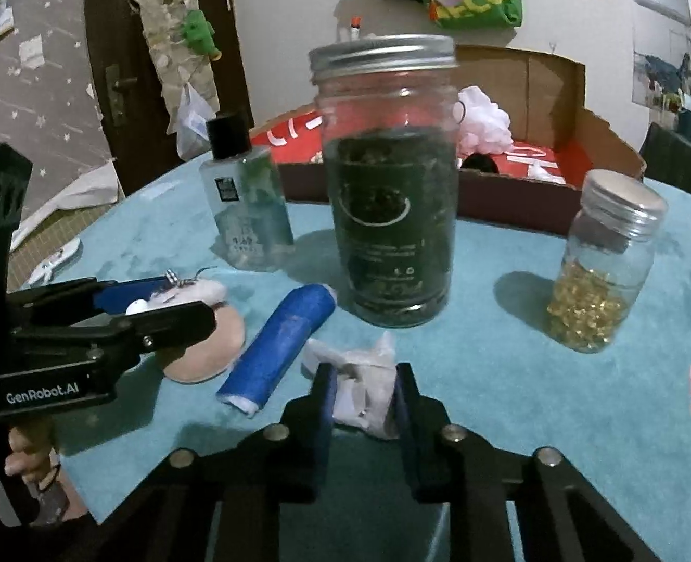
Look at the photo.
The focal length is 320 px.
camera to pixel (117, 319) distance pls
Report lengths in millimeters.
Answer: 110
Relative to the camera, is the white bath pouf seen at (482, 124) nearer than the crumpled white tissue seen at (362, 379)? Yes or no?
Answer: no
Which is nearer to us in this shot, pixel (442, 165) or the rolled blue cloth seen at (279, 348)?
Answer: pixel (442, 165)
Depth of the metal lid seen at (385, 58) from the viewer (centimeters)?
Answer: 8.2
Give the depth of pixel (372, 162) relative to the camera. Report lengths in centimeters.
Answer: 10.7
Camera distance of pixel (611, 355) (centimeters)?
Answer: 11.4
